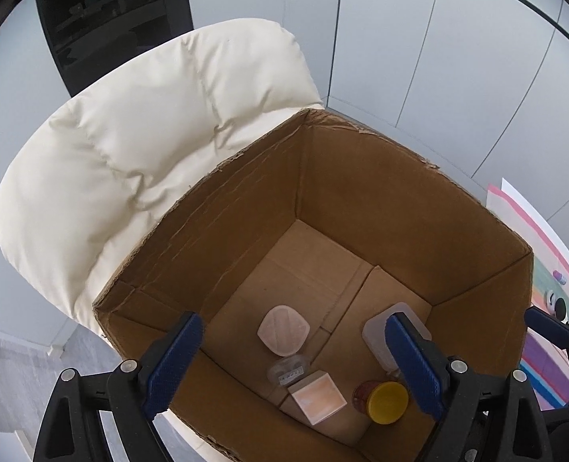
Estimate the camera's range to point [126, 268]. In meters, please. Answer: roughly 0.147 m
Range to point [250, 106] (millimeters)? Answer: roughly 328 mm
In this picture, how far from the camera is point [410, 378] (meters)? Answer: roughly 0.075 m
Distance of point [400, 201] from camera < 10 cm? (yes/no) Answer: no
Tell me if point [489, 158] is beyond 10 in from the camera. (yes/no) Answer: yes
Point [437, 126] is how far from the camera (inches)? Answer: roughly 36.2 in
